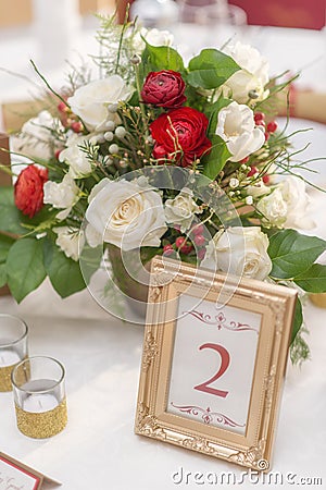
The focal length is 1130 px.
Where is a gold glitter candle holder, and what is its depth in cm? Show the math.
Pixel: (39, 396)
Endpoints: (37, 356), (42, 438)
Apparent span = sqrt((42 - 37)^2 + (438 - 356)^2) = 82 px
Actual span ≈ 7.0 cm
Distance = focal length * actual span / apparent span = 1130 * 7.0 / 82 = 96.5 cm
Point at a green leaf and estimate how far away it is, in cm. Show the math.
Pixel: (25, 267)
Endpoints: (19, 302), (29, 239)
Apparent span = sqrt((29 - 19)^2 + (302 - 239)^2) = 64 px
Actual span ≈ 6.2 cm
Distance = focal length * actual span / apparent span = 1130 * 6.2 / 64 = 109.5 cm
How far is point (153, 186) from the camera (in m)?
0.980
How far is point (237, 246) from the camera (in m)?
0.957
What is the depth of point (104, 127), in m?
1.033
